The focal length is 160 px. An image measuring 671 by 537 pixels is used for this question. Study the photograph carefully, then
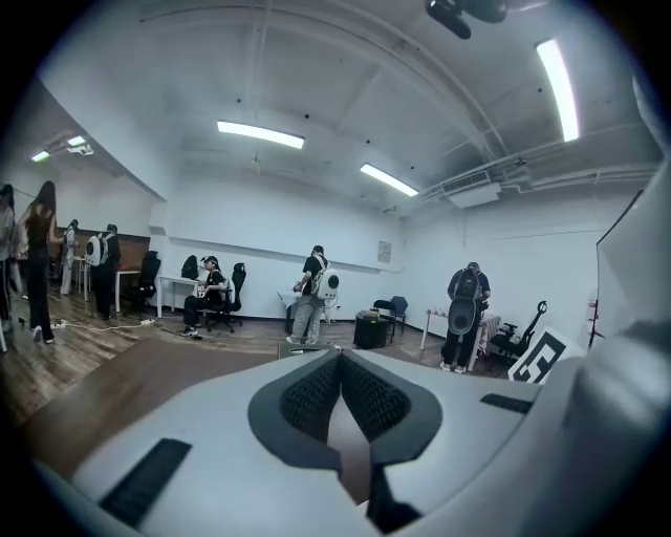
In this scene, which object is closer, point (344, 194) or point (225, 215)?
point (225, 215)

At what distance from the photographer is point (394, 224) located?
189.57 inches

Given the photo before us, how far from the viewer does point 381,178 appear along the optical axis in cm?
262.3

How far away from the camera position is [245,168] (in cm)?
309.0

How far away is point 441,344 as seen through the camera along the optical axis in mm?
2955

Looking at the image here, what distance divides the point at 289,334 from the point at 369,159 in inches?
153.62

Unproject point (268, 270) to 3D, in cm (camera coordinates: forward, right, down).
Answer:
(342.6, -159.1, 1.0)

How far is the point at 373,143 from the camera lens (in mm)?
2481

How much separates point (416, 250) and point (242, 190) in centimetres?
482.9

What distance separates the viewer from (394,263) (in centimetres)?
478.7

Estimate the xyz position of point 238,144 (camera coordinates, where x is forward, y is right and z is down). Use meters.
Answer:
(2.469, -2.095, -2.615)

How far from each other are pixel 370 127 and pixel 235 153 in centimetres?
284.0

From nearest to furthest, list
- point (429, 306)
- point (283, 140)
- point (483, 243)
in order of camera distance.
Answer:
point (283, 140) → point (483, 243) → point (429, 306)

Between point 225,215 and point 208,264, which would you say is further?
point 225,215

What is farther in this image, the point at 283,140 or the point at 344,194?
the point at 344,194

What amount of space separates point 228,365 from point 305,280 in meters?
1.879

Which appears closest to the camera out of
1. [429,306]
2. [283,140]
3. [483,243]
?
[283,140]

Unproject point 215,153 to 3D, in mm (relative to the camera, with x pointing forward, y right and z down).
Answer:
(2485, -2701, -2537)

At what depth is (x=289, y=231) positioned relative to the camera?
3.567 m

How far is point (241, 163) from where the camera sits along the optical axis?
289.1cm

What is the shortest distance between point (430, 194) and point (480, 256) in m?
1.809

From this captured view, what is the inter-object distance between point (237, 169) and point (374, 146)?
3111mm

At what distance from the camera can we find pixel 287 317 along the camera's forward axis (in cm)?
296.8
